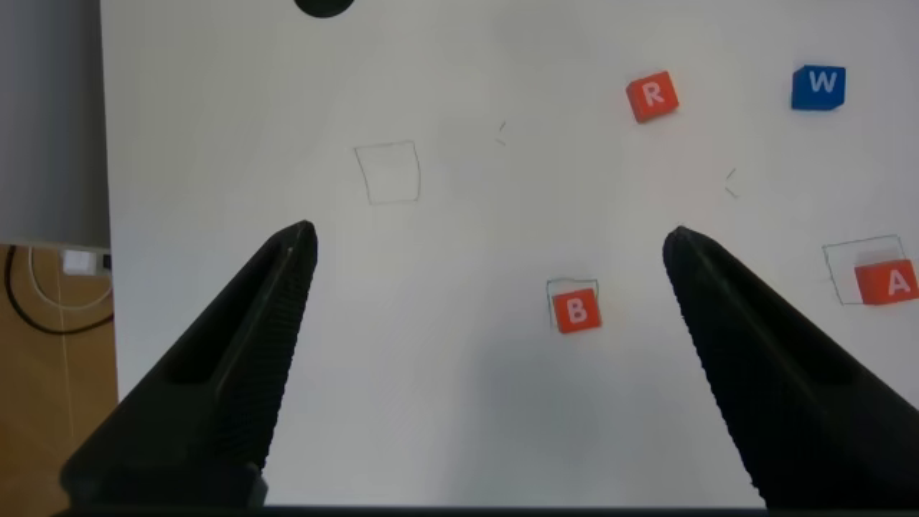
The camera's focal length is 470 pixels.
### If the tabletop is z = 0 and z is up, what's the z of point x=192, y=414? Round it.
30 centimetres.

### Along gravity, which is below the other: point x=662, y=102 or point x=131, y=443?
Point x=662, y=102.

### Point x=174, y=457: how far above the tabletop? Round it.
31 centimetres.

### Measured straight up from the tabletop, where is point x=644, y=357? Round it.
0 centimetres.

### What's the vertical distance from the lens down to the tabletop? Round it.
37 centimetres.

